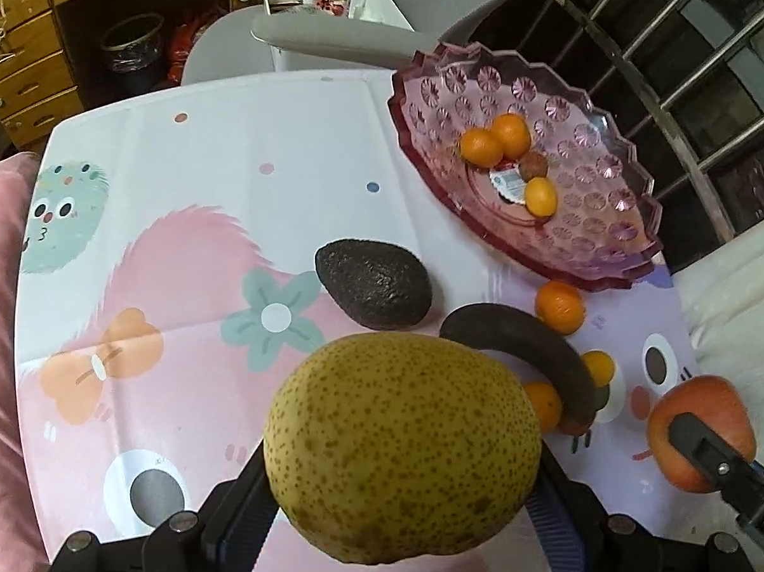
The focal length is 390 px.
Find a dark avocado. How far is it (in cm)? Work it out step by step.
Location: (376, 283)
Opposite edges: (322, 284), (430, 284)
Size in the image = 430 - 322 = 108 px
Real size: about 6.8 cm
Depth = focal length * real size / size in the image = 390 * 6.8 / 108 = 24.6 cm
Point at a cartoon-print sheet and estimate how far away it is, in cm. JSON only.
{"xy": [172, 297], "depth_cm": 24.4}
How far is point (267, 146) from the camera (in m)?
0.291
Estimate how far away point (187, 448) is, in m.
0.225
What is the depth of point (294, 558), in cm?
22.5
